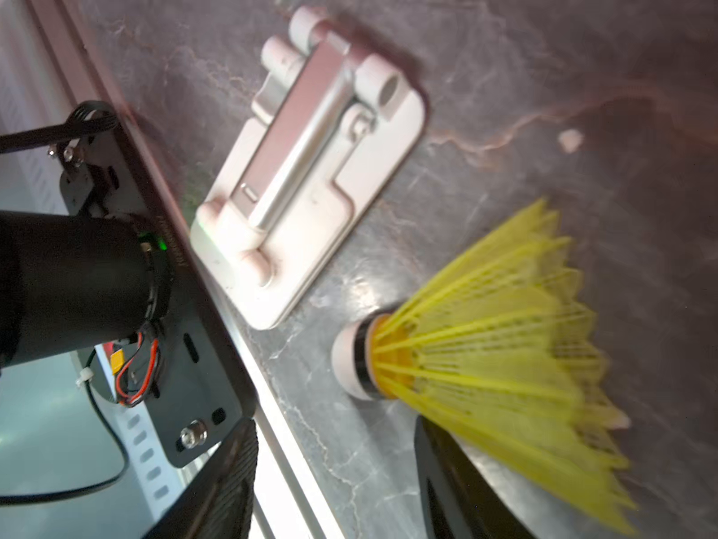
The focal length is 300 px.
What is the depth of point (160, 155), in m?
0.179
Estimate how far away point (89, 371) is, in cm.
21.3
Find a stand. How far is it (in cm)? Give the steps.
Pixel: (305, 178)
Endpoints: (210, 273), (371, 50)
Size in pixels = sqrt((371 - 210)**2 + (273 - 50)**2) = 275 px
Physical size ~ 10.9 cm
Distance from the camera = focal length * physical size / size in pixels = 300 * 10.9 / 275 = 11.9 cm
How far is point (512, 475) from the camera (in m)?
0.104
